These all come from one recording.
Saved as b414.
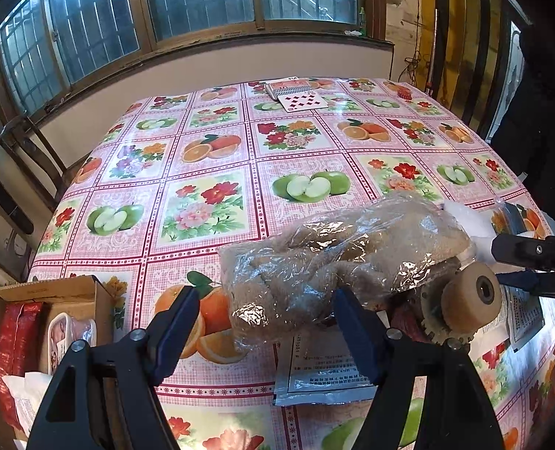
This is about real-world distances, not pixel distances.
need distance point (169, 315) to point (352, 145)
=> 0.310 metres.
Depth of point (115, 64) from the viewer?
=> 0.782 metres.
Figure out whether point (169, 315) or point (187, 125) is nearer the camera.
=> Point (169, 315).
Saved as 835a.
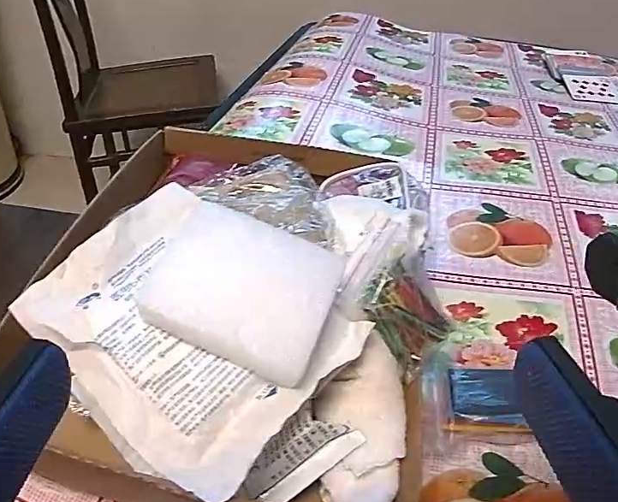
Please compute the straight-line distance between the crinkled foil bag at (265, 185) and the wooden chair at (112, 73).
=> 1.317 metres.
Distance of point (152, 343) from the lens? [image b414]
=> 0.065 metres.
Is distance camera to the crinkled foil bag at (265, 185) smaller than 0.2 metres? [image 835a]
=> Nope.
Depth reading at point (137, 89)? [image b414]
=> 0.887 metres.
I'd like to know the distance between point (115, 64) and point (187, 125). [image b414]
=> 1.121 metres.
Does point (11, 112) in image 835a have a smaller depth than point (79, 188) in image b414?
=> Nope.
